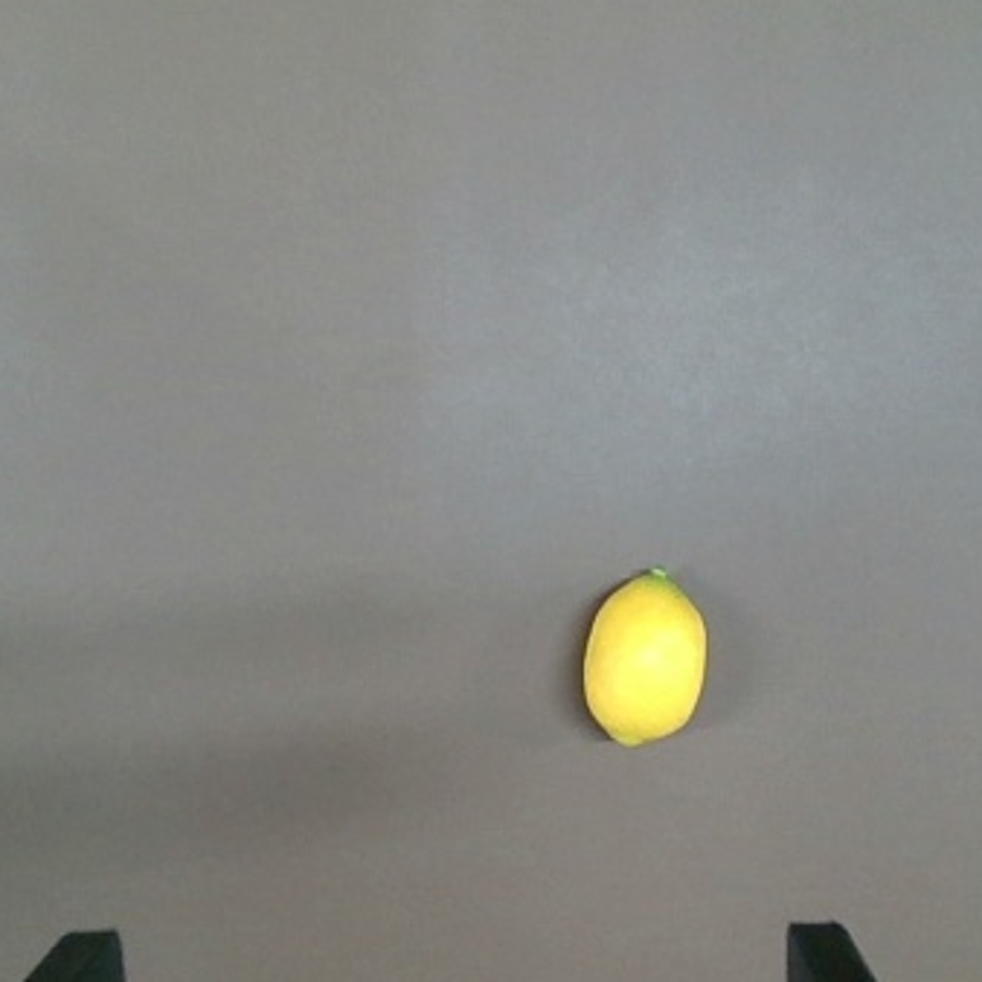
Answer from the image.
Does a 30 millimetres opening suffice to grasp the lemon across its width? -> nope
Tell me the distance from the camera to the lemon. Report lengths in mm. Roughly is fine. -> It's 579 millimetres away.
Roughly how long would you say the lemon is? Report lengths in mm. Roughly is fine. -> Probably 89 millimetres.
